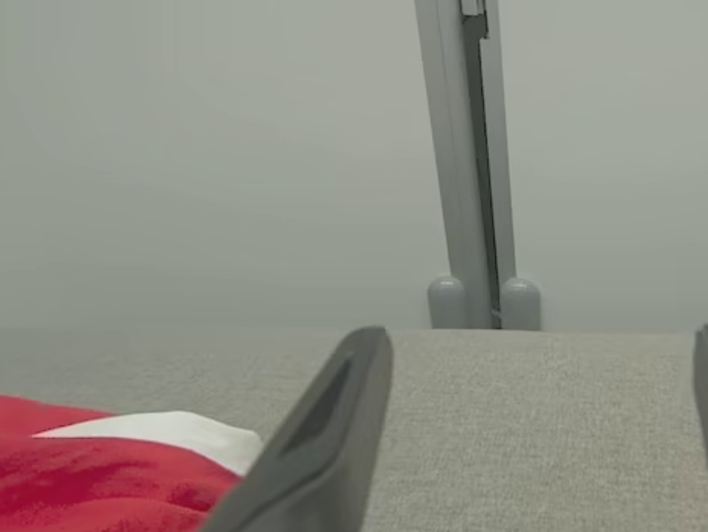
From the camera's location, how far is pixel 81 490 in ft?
0.884

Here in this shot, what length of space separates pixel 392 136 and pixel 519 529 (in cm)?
50.0

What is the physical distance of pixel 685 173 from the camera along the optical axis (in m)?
0.626

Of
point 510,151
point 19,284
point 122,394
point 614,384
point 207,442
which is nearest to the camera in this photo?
point 207,442

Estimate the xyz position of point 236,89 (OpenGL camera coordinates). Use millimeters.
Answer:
(-106, 163, -741)

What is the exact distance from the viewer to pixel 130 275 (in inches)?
34.85

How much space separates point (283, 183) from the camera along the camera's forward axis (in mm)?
772

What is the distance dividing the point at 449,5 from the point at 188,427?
481mm

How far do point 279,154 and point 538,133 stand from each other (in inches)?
9.92

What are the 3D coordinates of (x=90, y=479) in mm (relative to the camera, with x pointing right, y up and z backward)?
(-85, -70, -269)

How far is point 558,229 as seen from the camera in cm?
69.5

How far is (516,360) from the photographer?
14.97 inches

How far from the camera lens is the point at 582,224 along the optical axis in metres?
0.684

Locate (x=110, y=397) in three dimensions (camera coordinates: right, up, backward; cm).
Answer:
(-11.8, -6.5, -40.5)

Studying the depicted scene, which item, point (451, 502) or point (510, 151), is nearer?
point (451, 502)

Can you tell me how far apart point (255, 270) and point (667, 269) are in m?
0.425

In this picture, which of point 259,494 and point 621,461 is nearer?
point 259,494

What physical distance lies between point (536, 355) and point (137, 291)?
60.6 cm

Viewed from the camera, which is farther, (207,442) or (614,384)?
(614,384)

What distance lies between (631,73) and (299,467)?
60.5 centimetres

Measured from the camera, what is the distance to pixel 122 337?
48.6cm

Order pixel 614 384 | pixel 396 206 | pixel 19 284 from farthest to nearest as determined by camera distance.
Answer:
pixel 19 284, pixel 396 206, pixel 614 384

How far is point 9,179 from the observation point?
34.38 inches
